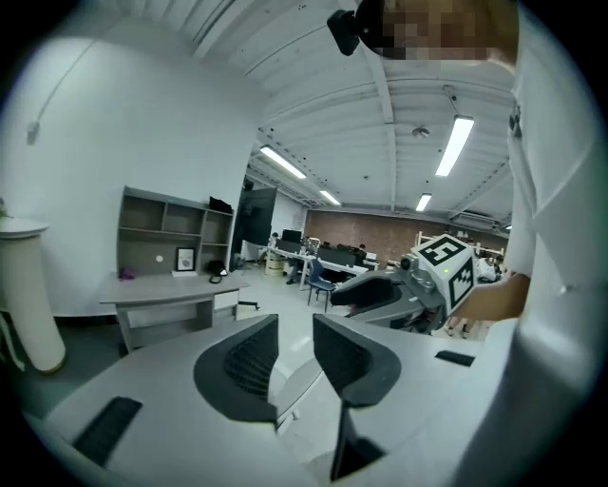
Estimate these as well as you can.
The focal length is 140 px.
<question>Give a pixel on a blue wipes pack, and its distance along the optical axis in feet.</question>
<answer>I can't find the blue wipes pack in this picture.</answer>
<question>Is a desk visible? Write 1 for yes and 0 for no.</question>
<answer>1</answer>
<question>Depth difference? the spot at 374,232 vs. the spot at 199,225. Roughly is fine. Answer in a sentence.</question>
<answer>Seen from the camera, the spot at 374,232 lies further off than the spot at 199,225 by about 13 feet.</answer>
